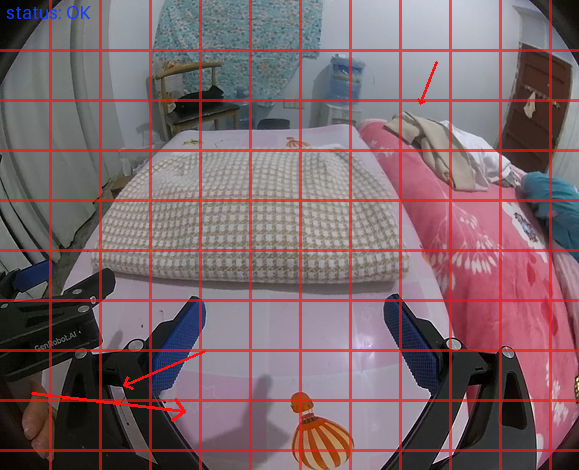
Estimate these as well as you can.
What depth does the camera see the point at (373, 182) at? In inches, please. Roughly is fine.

13 in

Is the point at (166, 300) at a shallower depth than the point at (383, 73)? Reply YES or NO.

YES

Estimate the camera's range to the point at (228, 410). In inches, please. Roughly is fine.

6 in

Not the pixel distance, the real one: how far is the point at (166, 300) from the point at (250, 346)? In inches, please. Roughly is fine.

4 in

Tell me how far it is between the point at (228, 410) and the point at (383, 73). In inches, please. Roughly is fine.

78 in

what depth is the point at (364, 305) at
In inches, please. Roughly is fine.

10 in

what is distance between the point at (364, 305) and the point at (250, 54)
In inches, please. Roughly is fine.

68 in

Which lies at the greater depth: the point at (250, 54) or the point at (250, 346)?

the point at (250, 54)

